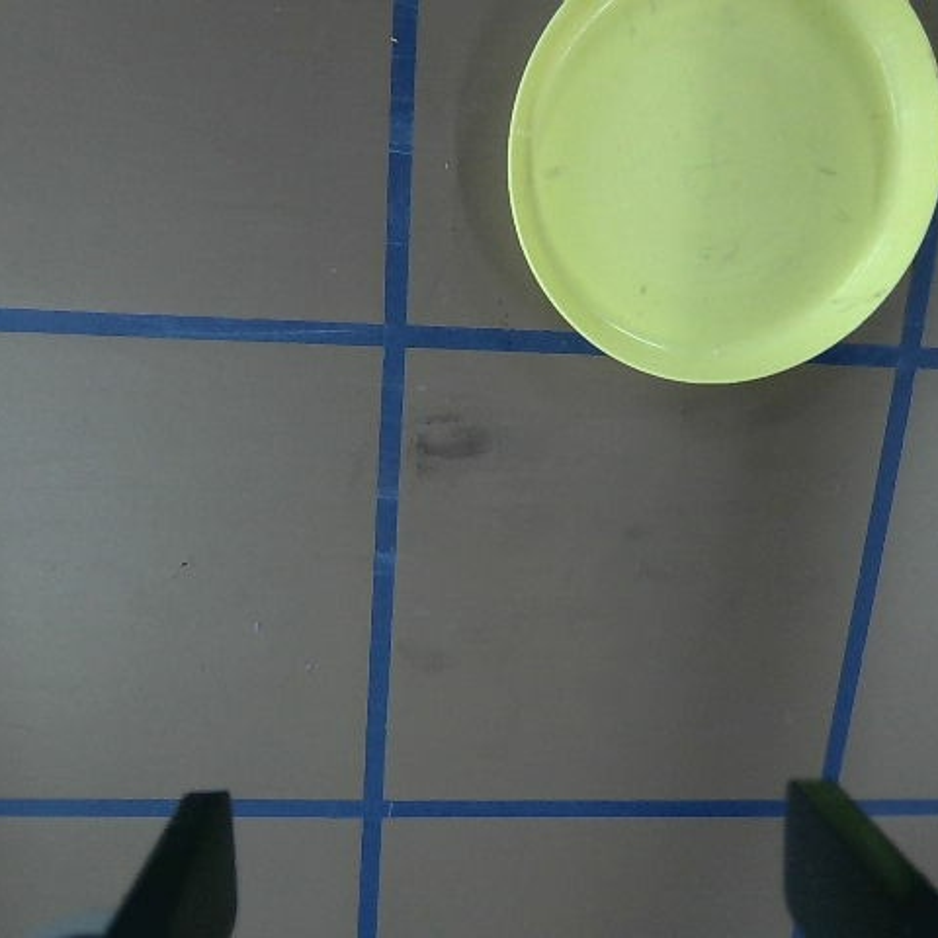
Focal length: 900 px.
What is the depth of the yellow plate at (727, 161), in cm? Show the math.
True size ≈ 18.4 cm
Edges: (511, 191), (937, 191)
Size in the image = 937 − 511 = 426 px
Distance = focal length × true size ÷ size in the image = 900 × 18.4 ÷ 426 = 38.9 cm
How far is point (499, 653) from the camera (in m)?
0.446
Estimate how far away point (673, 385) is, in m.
0.418
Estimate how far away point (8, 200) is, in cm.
37.7
